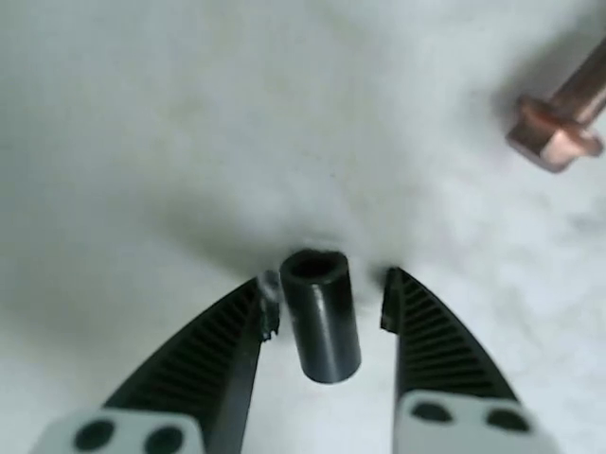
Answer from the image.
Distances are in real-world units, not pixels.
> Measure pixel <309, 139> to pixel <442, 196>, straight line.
1.3 inches
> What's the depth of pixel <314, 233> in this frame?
4.1 inches
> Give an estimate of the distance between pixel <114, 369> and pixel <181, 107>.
3.2 inches
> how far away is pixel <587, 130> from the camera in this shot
3.0 inches
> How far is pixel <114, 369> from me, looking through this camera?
5.0 inches
